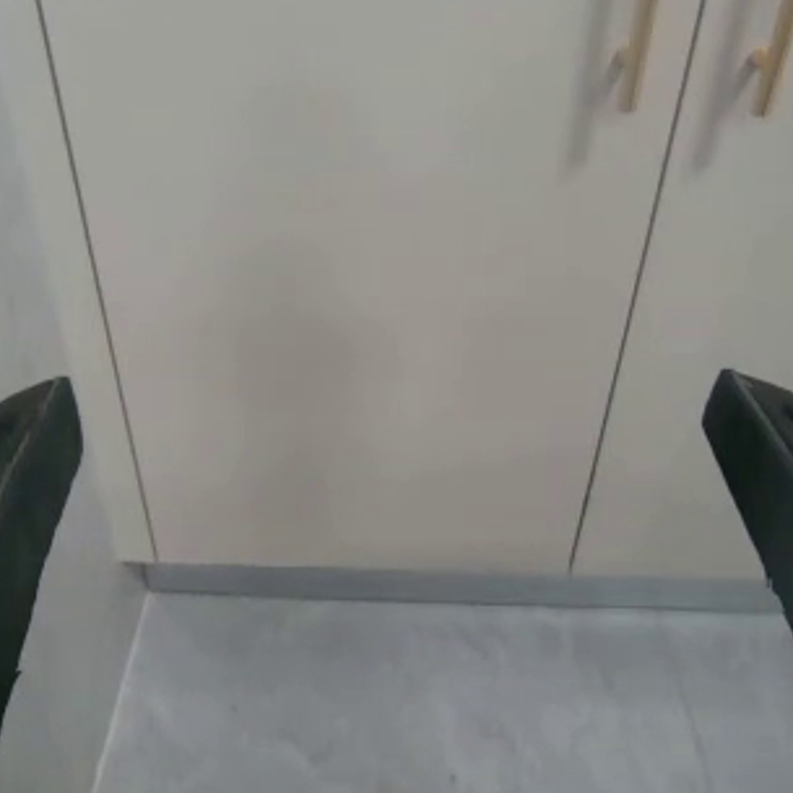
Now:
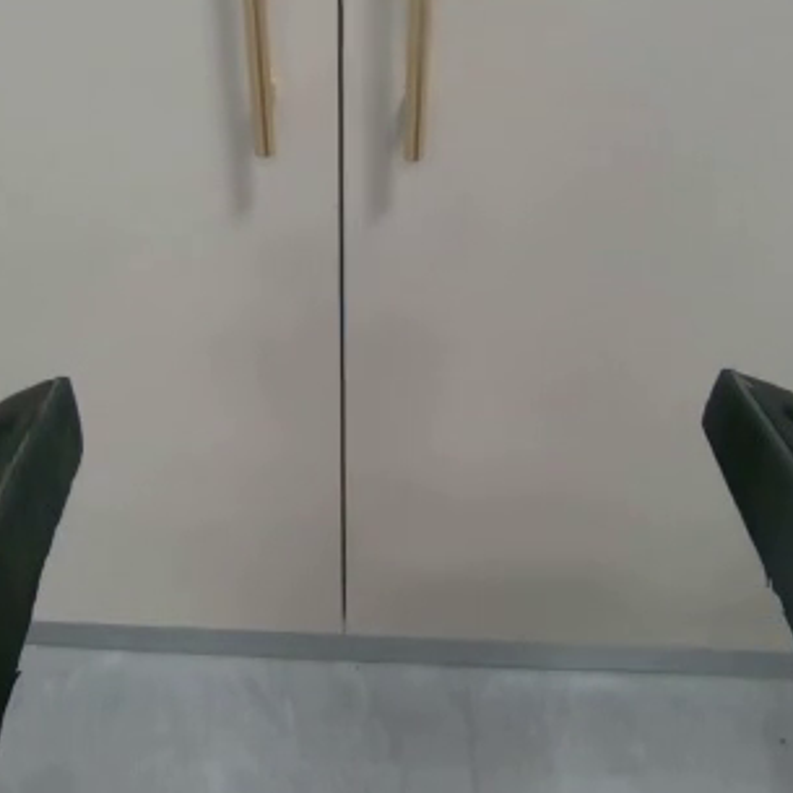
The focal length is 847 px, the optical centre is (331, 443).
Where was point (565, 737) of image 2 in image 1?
[758, 662]
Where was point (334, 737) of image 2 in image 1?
[546, 668]
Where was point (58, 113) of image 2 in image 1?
[435, 72]
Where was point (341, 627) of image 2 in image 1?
[562, 563]
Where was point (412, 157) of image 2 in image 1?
[758, 113]
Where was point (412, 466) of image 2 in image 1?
[666, 403]
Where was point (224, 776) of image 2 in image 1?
[454, 705]
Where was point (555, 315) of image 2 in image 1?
out of view
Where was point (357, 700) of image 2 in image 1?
[560, 636]
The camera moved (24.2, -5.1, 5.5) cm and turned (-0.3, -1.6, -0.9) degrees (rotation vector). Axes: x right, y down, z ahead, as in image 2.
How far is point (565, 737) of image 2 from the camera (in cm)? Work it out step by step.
Same point in image 1: (758, 662)
Lens distortion: small
Corrected for the turn = (758, 662) rotated by (0.3, 1.6, 0.9) degrees = (784, 667)
Shift in x = 784 - 565 = 219 px
Pixels from centre = 784 - 331 = 453 px
Depth = (focal length · move right - pixels from centre · move ahead) / shift = (847 · 24.2 - 453 · 5.5) / 219 = (20497.4 - 2491.5) / 219 = 18005.9 / 219 = 82.2 cm
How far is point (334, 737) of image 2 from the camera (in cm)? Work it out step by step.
Same point in image 1: (546, 668)
Lens distortion: small
Corrected for the turn = (546, 668) rotated by (0.3, 1.6, 0.9) degrees = (567, 668)
Shift in x = 567 - 334 = 233 px
Pixels from centre = 567 - 331 = 236 px
Depth = (focal length · move right - pixels from centre · move ahead) / shift = (847 · 24.2 - 236 · 5.5) / 233 = (20497.4 - 1298) / 233 = 19199.4 / 233 = 82.4 cm
